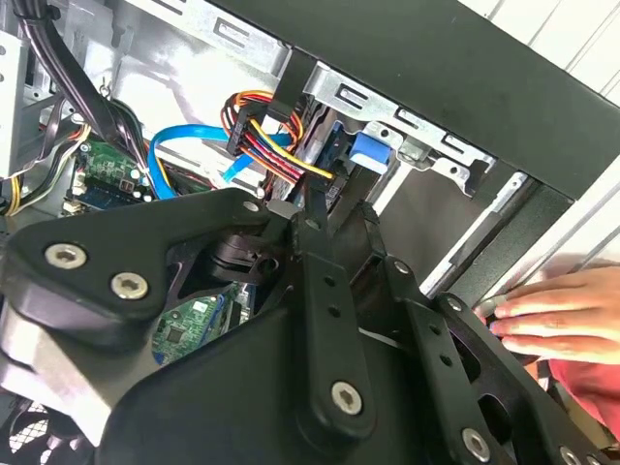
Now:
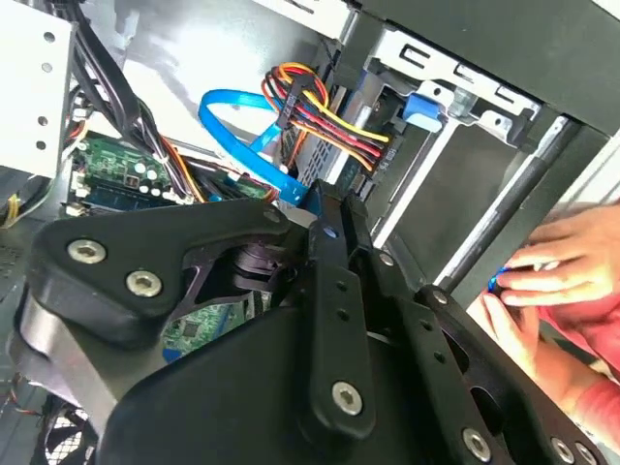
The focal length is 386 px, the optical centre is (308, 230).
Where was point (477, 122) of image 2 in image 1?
[431, 168]
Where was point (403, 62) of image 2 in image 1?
[340, 101]
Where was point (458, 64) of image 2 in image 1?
[399, 108]
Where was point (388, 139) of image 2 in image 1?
[332, 177]
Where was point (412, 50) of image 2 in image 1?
[348, 90]
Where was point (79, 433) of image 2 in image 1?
[47, 420]
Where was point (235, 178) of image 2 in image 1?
hidden
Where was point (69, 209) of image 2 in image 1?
[66, 206]
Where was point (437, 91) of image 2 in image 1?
[384, 132]
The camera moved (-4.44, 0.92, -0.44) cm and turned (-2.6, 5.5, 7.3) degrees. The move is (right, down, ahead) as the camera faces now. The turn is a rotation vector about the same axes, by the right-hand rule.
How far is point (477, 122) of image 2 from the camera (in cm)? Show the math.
Match in image 1: (431, 168)
Lens distortion: small
Corrected for the turn = (431, 168) rotated by (2.6, -5.5, -7.3) degrees = (383, 139)
Parallax in x = 383 − 477 = -94 px
Pixels from centre = 383 − 308 = 75 px
Depth = (focal length × move right − pixels from centre × move ahead) / parallax = (386 × (-4.44) − 75 × (-0.44)) / (-94) = (-1713.84 − (-33)) / (-94) = -1680.84 / (-94) = 17.9 cm
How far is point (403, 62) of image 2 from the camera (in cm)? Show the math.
Match in image 1: (340, 101)
Lens distortion: small
Corrected for the turn = (340, 101) rotated by (2.6, -5.5, -7.3) degrees = (285, 81)
Parallax in x = 285 − 403 = -118 px
Pixels from centre = 285 − 308 = -23 px
Depth = (focal length × move right − pixels from centre × move ahead) / parallax = (386 × (-4.44) − (-23) × (-0.44)) / (-118) = (-1713.84 − 10.12) / (-118) = -1723.96 / (-118) = 14.6 cm
